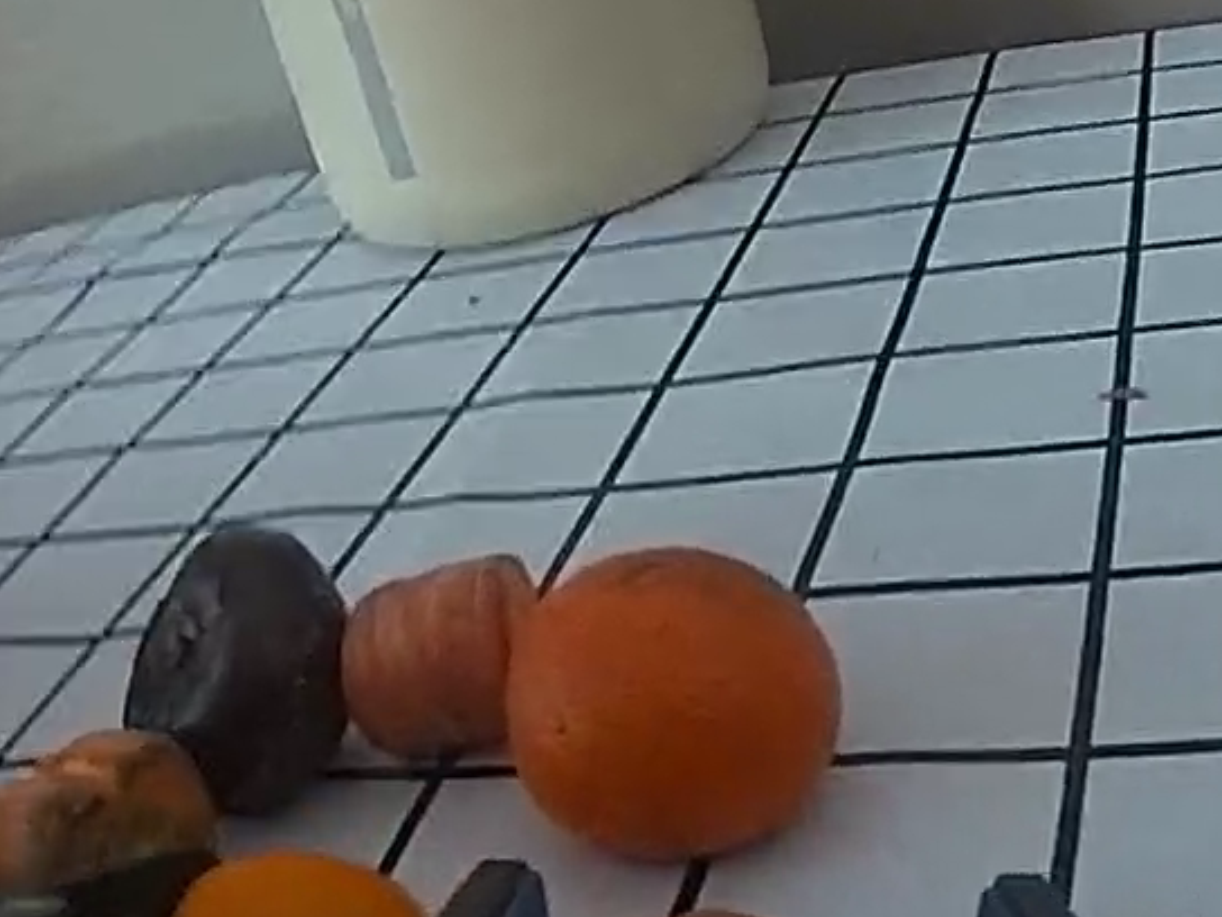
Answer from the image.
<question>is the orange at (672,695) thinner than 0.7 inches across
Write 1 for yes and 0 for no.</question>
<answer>0</answer>
